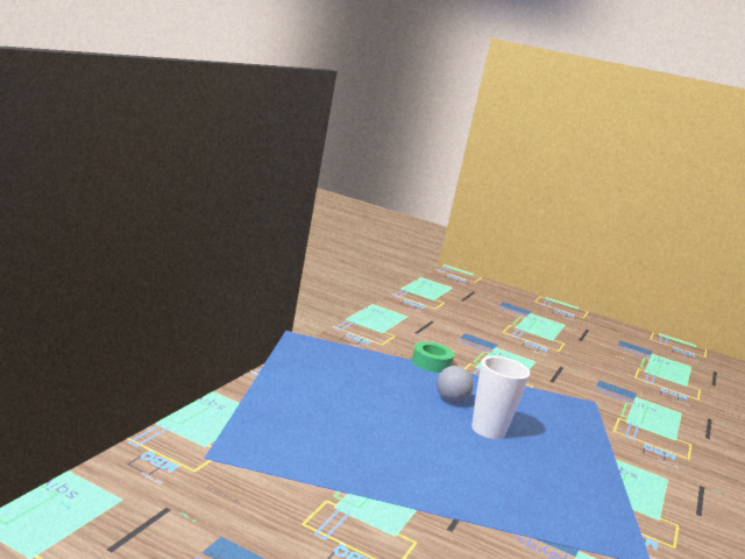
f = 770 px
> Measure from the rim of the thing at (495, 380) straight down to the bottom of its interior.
2.9 inches
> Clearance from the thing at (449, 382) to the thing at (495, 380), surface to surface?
1.0 inches
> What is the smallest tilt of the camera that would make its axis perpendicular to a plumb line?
18 degrees
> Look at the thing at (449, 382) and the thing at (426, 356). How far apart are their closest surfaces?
2.0 inches
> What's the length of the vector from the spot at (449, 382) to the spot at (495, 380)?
3.2 inches
